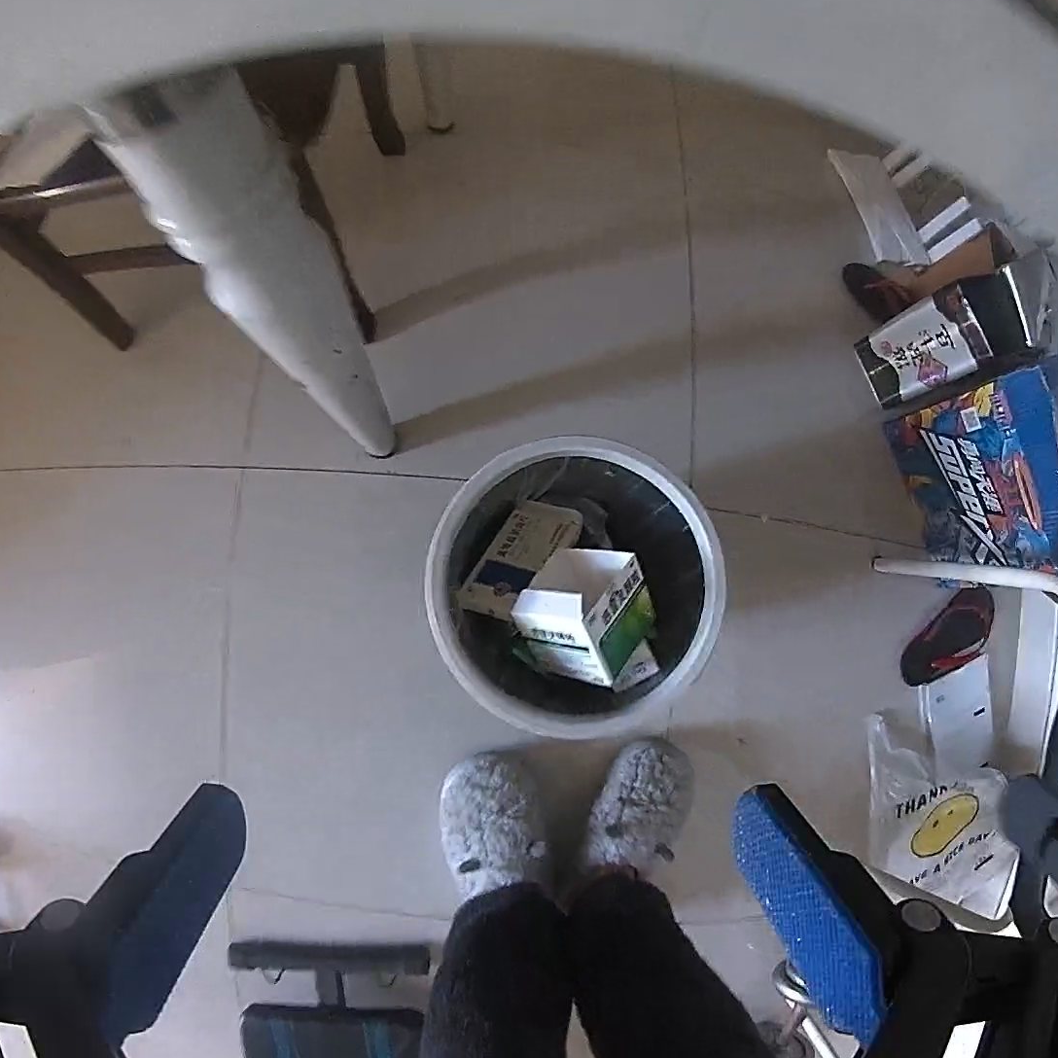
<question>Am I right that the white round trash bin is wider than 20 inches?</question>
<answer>no</answer>
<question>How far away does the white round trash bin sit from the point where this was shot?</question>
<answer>about 20.6 inches</answer>
